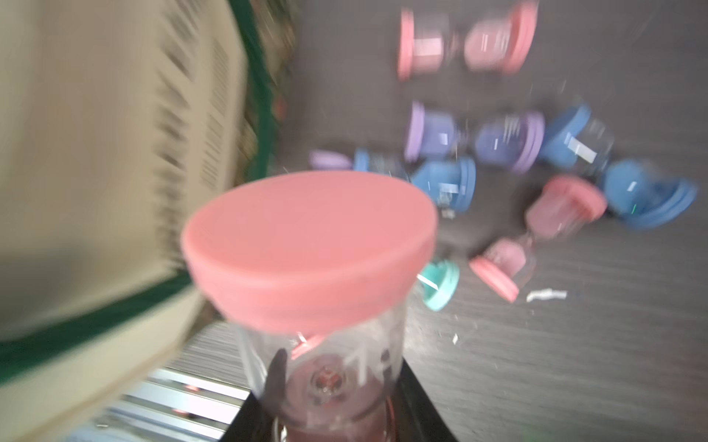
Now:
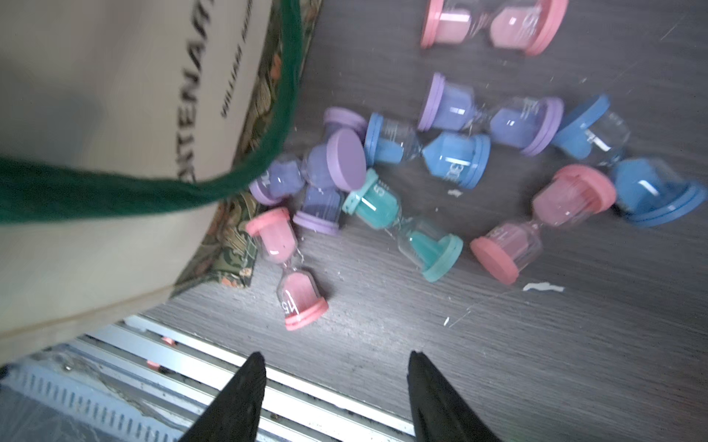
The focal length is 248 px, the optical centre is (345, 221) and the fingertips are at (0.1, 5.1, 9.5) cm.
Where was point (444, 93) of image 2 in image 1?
[426, 124]
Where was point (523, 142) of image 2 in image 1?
[509, 162]
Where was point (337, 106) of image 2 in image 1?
[321, 148]
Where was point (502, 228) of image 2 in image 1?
[498, 247]
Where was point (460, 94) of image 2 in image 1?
[442, 122]
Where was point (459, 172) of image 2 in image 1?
[449, 201]
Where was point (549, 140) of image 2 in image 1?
[535, 157]
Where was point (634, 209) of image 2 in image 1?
[627, 213]
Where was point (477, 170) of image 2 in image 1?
[467, 193]
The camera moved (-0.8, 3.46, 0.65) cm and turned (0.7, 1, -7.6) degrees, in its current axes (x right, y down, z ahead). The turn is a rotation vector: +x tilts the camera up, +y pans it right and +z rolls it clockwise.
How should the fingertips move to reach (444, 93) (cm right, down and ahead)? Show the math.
Match in image 1: (426, 124)
Lens distortion: small
Corrected for the turn = (426, 124) rotated by (-0.7, -1, 7.6) degrees = (433, 139)
Disparity in y = 139 - 93 = 46 px
Pixels from centre = 139 - 221 = -82 px
Depth = (focal length · move down - pixels from centre · move ahead) / disparity = (248 · 3.46 - (-82) · 0.65) / 46 = (858.08 - (-53.3)) / 46 = 911.38 / 46 = 19.8 cm
Right of the camera ≈ 7.9 cm
Down from the camera ≈ -9.6 cm
Offset = (right, down, depth) - fingertips = (7.9, -9.6, 19.8) - (0.1, 5.1, 9.5) = (7.8, -14.7, 10.3) cm
Would closing now pinch that exact spot? no
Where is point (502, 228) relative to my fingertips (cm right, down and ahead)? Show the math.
Match in image 1: (498, 247)
Lens distortion: small
Corrected for the turn = (498, 247) rotated by (-0.7, -1, 7.6) degrees = (487, 269)
Disparity in y = 269 - 228 = 41 px
Pixels from centre = 269 - 221 = 48 px
Depth = (focal length · move down - pixels from centre · move ahead) / disparity = (248 · 3.46 - 48 · 0.65) / 41 = (858.08 - 31.2) / 41 = 826.88 / 41 = 20.2 cm
Right of the camera = (x - centre x) · depth / focal length = (502 - 345) · 20.2 / 248 = 12.8 cm
Down from the camera = (y - centre y) · depth / focal length = (228 - 221) · 20.2 / 248 = 0.6 cm
Offset = (right, down, depth) - fingertips = (12.8, 0.6, 20.2) - (0.1, 5.1, 9.5) = (12.7, -4.5, 10.7) cm
Would closing now pinch that exact spot? no
